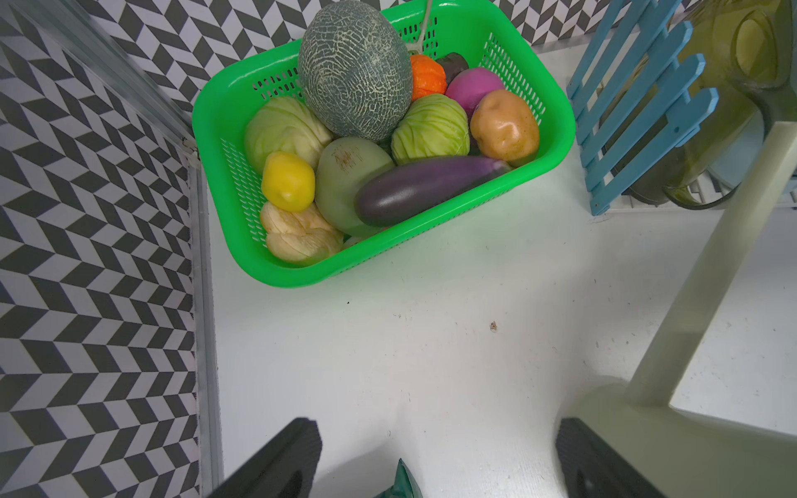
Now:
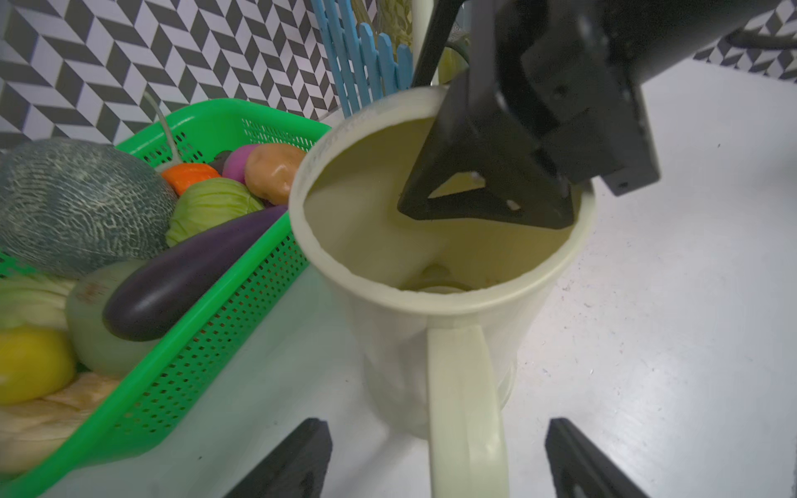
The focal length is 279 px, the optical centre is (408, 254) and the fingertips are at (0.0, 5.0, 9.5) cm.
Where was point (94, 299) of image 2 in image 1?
[345, 167]
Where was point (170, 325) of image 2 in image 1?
[389, 225]
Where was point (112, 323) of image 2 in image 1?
[358, 206]
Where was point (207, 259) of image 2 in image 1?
[427, 187]
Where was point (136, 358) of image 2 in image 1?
[358, 232]
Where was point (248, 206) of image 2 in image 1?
[463, 142]
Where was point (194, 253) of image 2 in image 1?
[421, 178]
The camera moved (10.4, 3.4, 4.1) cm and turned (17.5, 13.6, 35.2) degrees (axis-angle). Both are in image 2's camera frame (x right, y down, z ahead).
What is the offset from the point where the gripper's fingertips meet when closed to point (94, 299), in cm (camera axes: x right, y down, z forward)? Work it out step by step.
In image 1: (345, 167)
Lens distortion: small
Without the rotation = (345, 167) rotated by (-17.5, -13.6, -35.2) degrees = (259, 322)
Shift in x = 259 - 94 = 165 px
Pixels from centre = 259 - 408 = -149 px
Depth = (focal length * move right - pixels from centre * move ahead) / shift = (279 * 10.4 - (-149) * 4.1) / 165 = (2901.6 - (-610.9)) / 165 = 3512.5 / 165 = 21.3 cm
Right of the camera: about -24.2 cm
Down from the camera: about 3.2 cm
Offset = (right, down, depth) - fingertips = (-24.2, 3.2, 21.3) - (0.0, 5.0, 9.5) = (-24.2, -1.8, 11.8) cm
Would closing now pinch that exact spot? no
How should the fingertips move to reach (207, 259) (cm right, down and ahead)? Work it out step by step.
In image 1: (427, 187)
Lens distortion: small
Without the rotation = (427, 187) rotated by (-17.5, -13.6, -35.2) degrees = (348, 289)
Shift in x = 348 - 207 = 141 px
Pixels from centre = 348 - 408 = -60 px
Depth = (focal length * move right - pixels from centre * move ahead) / shift = (279 * 10.4 - (-60) * 4.1) / 141 = (2901.6 - (-246)) / 141 = 3147.6 / 141 = 22.3 cm
Right of the camera = (x - centre x) * depth / focal length = (207 - 408) * 22.3 / 279 = -16.1 cm
Down from the camera = (y - centre y) * depth / focal length = (259 - 254) * 22.3 / 279 = 0.4 cm
Offset = (right, down, depth) - fingertips = (-16.1, 0.4, 22.3) - (0.0, 5.0, 9.5) = (-16.1, -4.6, 12.8) cm
Would closing now pinch that exact spot? no
